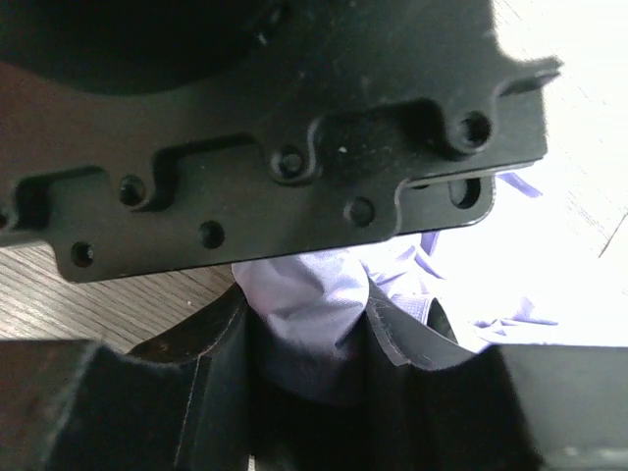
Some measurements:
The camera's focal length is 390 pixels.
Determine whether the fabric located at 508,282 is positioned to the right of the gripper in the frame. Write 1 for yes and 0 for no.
1
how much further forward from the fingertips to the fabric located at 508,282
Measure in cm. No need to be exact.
4cm.
